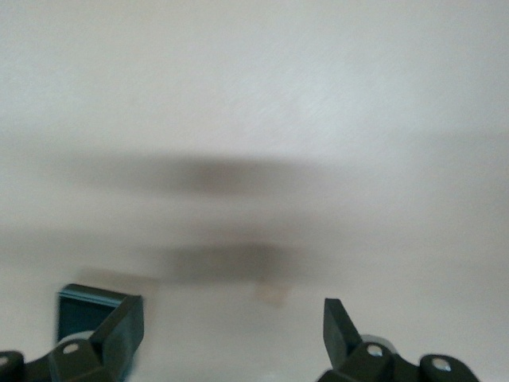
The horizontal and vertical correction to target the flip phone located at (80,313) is 145 mm to the left and 60 mm down.
